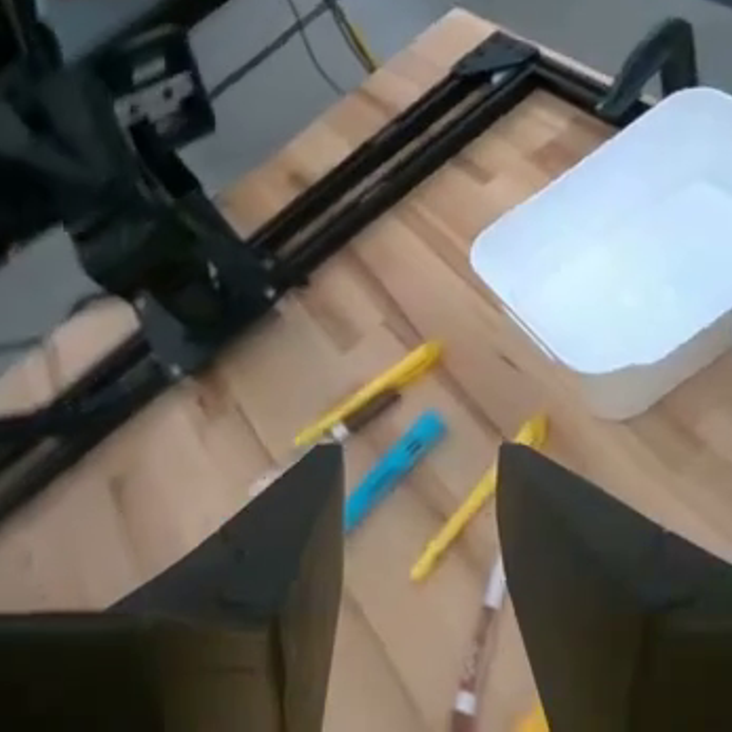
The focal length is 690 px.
### Seen through the front of a slide of this image, which side holds the white bin at (x=623, y=260), right or left?
1: right 2: left
1: right

### Pulling the white bin at (x=623, y=260) to centre it in the picture: is the trailing edge its right or left side?
1: right 2: left
1: right

